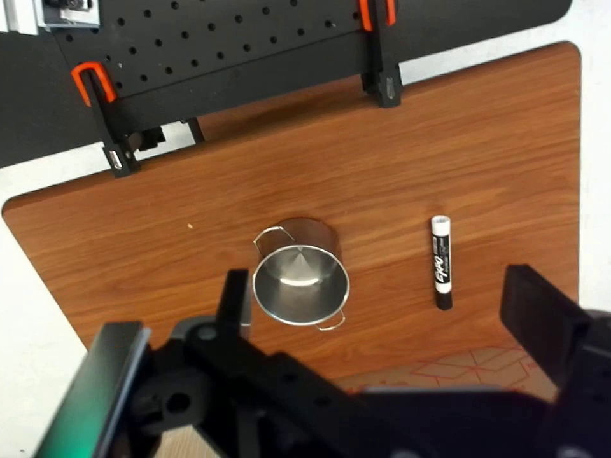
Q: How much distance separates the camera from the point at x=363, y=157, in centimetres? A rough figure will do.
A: 48 centimetres
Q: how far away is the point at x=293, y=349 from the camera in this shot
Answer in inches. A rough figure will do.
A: 23 inches
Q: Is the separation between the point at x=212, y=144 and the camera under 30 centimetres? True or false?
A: False
